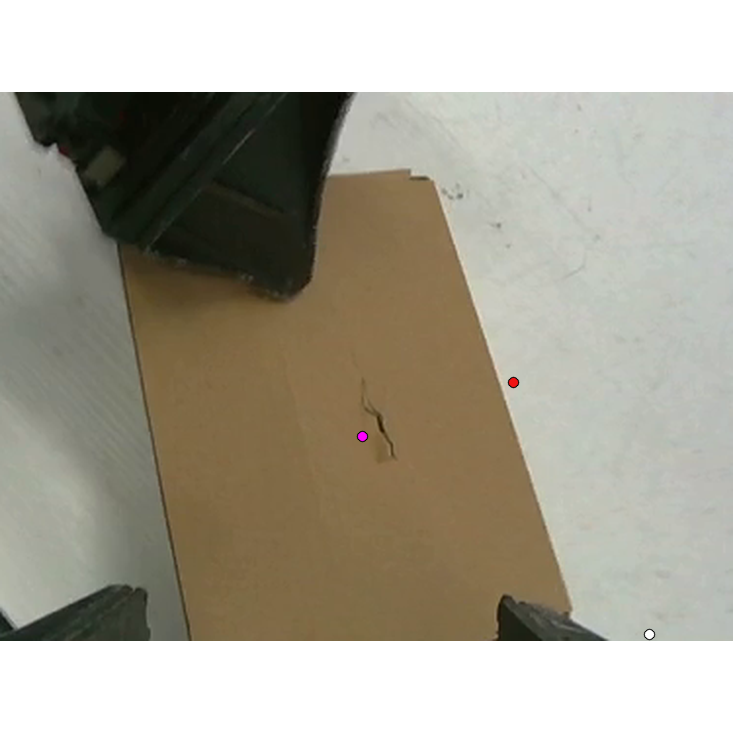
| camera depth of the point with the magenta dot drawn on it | 0.255 meters |
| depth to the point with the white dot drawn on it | 0.335 meters |
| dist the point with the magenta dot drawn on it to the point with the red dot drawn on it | 0.117 meters |
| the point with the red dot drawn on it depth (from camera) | 0.350 meters |
